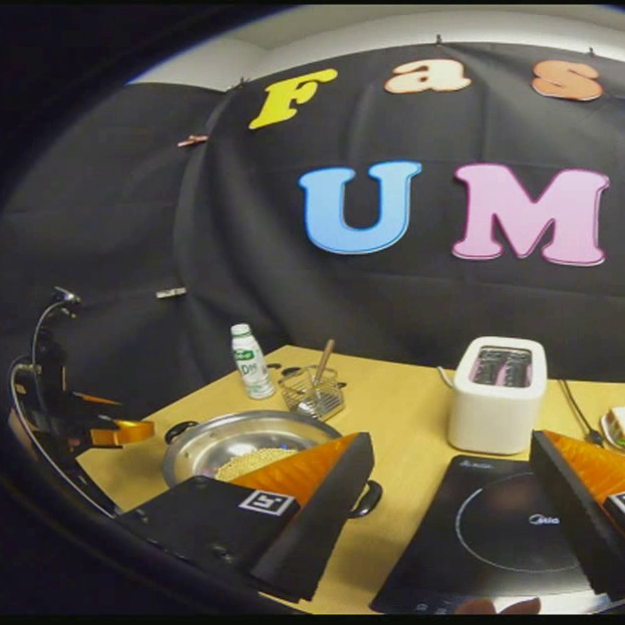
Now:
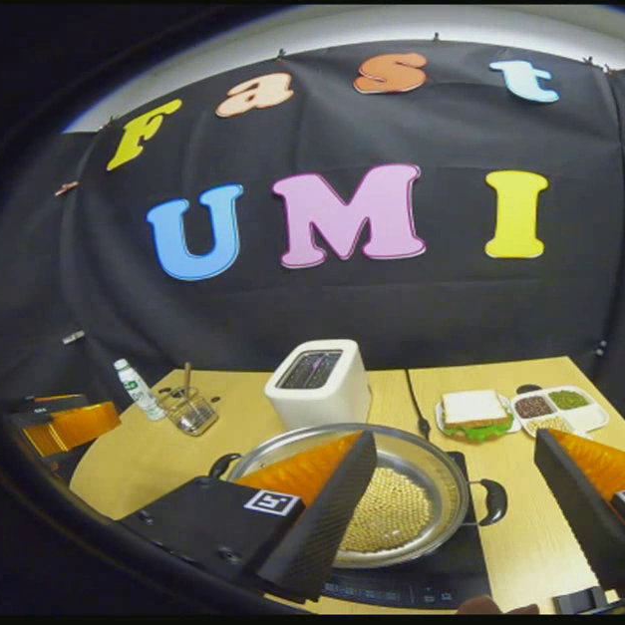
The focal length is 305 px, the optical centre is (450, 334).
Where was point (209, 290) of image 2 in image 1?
[357, 267]
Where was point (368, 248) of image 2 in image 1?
[547, 250]
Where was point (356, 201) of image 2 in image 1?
[544, 201]
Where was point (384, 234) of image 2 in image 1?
[566, 239]
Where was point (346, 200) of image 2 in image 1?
[534, 198]
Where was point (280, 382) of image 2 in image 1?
[471, 375]
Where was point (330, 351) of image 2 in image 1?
[515, 350]
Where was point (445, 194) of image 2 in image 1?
[621, 208]
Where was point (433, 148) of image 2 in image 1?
[615, 160]
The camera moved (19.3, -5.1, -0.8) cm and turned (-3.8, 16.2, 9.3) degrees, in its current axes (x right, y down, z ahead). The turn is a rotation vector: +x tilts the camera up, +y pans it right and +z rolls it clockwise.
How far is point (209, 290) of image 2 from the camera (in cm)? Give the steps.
Same point in image 1: (357, 267)
Lens distortion: too large to triangulate
Depth ≈ 63.5 cm
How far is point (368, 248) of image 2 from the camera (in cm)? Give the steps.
Same point in image 1: (547, 250)
Lens distortion: too large to triangulate
Depth ≈ 65.6 cm
